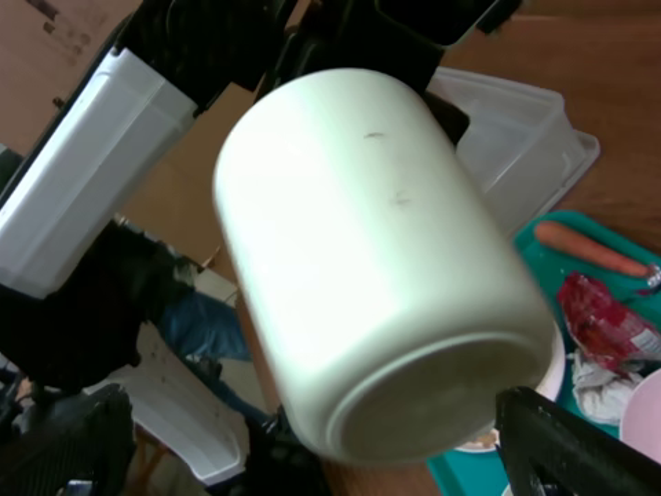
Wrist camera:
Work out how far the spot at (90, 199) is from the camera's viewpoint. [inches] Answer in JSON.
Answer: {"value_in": 10.7}
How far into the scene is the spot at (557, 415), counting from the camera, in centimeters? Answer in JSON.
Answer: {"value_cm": 7.8}
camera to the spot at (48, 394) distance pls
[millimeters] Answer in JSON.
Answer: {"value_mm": 344}
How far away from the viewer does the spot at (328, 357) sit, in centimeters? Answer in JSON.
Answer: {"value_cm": 8.1}
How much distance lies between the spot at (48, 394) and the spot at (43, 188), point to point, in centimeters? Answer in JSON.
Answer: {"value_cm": 18.0}
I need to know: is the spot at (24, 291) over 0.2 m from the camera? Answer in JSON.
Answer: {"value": true}
